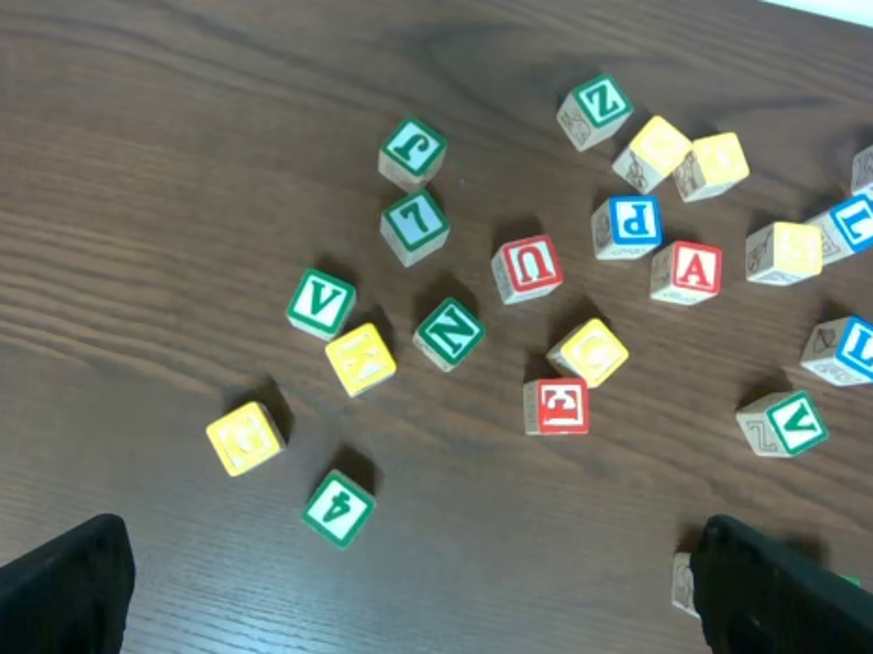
If I tell the robot to shift its gripper rightward in the camera frame, will that help it reach the pale yellow-faced cube at (651, 157)?
Answer: yes
If I tell a helper to swap the pale yellow-faced cube at (651, 157) with the yellow cube at (359, 357), in which direction would they carry the yellow cube at (359, 357) across the image, right or left?
Answer: right
If you spun the picture half a turn, which of the pale yellow-faced cube at (651, 157) or the yellow cube at (359, 357) would sit higher in the frame?
Answer: the yellow cube
